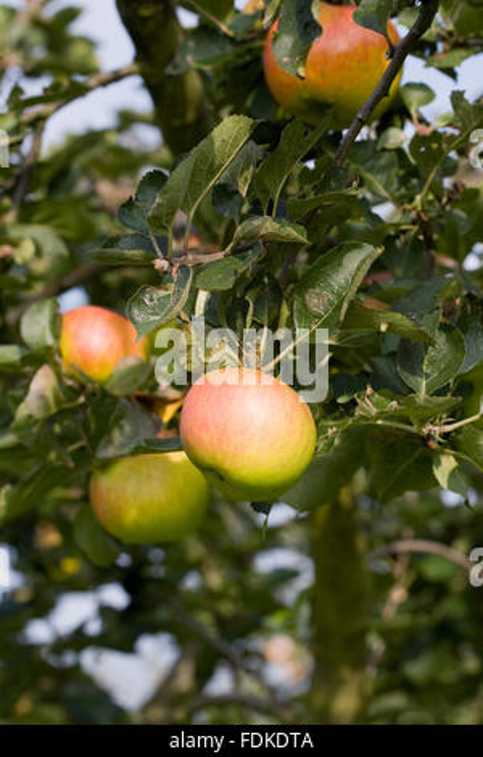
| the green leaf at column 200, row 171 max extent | 82 mm |
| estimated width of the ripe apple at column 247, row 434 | 70 mm |
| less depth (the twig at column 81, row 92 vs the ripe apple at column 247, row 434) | the ripe apple |
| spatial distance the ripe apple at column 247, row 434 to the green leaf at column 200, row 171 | 154 mm |
